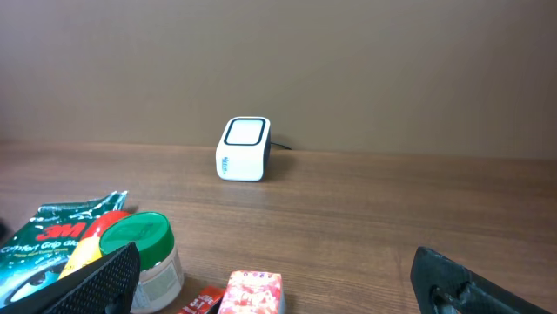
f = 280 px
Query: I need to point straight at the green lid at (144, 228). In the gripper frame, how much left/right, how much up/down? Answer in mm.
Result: 132 mm to the left, 109 mm down
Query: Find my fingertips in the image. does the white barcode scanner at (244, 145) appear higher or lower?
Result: higher
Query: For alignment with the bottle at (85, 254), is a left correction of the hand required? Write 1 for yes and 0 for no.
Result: 1
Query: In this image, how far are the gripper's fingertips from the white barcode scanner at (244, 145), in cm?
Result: 43.2 cm
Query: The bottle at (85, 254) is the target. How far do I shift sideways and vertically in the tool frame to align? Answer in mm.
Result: 196 mm to the left, 139 mm down
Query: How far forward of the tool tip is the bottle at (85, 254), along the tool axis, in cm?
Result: 14.6 cm
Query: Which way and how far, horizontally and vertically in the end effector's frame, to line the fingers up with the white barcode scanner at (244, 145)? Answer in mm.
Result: 60 mm to the left, 126 mm down
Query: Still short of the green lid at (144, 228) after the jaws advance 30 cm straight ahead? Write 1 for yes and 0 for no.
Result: 0
